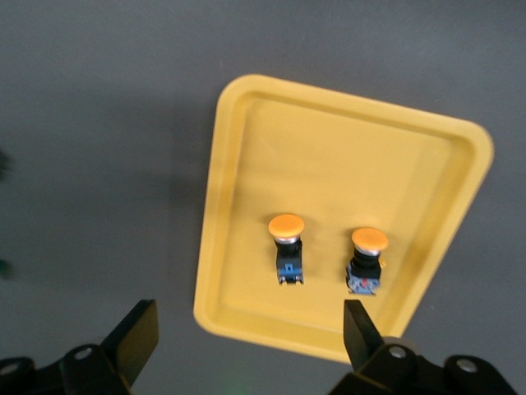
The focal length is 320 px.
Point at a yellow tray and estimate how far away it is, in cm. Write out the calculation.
Position in the image: (342, 160)
Edge pixels: (206, 197), (445, 250)
Size in the image = √((445 - 206)² + (250 - 197)²) = 245 px
Physical size ≈ 26.9 cm
Depth = focal length × physical size / size in the image = 320 × 26.9 / 245 = 35.1 cm
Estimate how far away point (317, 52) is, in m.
0.305
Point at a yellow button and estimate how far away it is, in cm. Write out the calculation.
Position in the image: (288, 225)
Edge pixels: (269, 226), (303, 226)
Size in the image = 303 - 269 = 34 px
Physical size ≈ 3.8 cm
Depth = focal length × physical size / size in the image = 320 × 3.8 / 34 = 35.8 cm
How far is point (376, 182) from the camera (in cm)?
35.1
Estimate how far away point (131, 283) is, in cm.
45.1
